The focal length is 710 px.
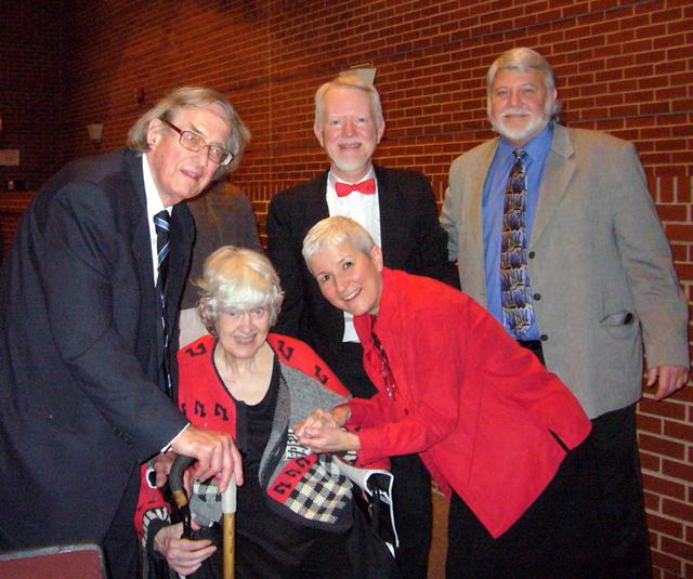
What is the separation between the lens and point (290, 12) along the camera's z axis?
5891mm

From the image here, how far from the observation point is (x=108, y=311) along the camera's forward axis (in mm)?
1539

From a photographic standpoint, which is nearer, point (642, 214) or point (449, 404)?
point (449, 404)

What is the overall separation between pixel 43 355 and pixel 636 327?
74.5 inches

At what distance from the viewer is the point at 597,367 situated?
240 cm

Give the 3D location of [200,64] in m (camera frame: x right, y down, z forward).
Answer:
(-1.47, -2.27, 7.11)

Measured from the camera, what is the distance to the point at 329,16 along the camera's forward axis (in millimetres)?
5480

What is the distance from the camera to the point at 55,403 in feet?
5.31

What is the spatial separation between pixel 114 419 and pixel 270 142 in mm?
4936

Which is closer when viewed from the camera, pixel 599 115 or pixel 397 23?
pixel 599 115

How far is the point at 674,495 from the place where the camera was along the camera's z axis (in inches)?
121

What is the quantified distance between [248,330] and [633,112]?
2425mm

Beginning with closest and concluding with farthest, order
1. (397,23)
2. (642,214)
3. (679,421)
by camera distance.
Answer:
(642,214)
(679,421)
(397,23)

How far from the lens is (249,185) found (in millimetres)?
6477

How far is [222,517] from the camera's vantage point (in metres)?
1.92

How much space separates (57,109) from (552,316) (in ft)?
30.8

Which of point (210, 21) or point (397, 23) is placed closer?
point (397, 23)

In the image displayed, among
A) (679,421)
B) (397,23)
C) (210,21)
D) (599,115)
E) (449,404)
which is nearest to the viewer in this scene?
(449,404)

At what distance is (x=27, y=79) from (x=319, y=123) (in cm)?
872

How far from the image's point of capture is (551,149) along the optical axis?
8.20 feet

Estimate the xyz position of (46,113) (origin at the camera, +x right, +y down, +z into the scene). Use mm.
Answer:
(-4236, -2488, 9969)

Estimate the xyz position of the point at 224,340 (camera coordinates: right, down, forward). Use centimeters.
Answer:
(-38, 16, 220)

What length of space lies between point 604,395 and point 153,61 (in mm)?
6913
